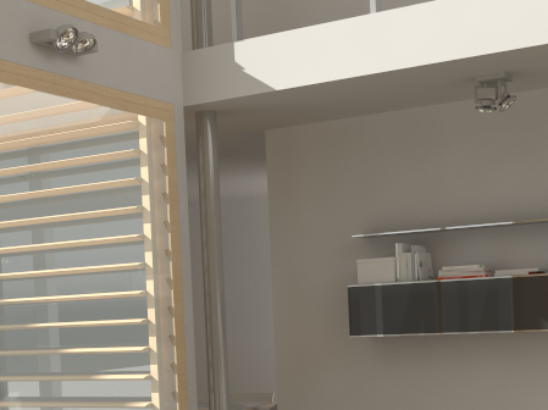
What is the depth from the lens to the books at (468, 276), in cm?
618.0
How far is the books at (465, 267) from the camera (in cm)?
618.5
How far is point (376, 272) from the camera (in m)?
6.377
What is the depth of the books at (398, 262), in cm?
640.4
